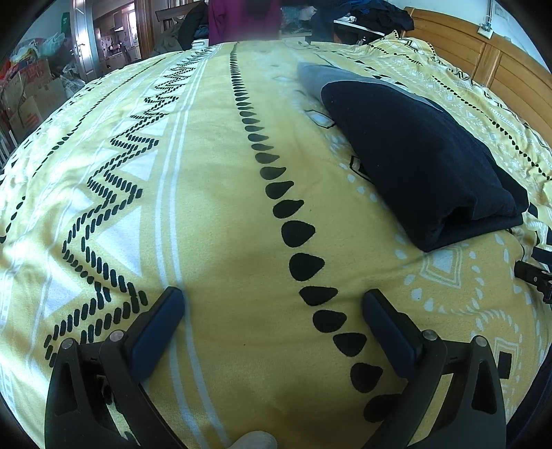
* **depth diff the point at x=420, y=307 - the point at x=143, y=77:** -0.298 m.
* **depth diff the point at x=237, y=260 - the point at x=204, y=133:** -0.074 m.
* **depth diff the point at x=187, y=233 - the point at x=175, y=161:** -0.039 m.
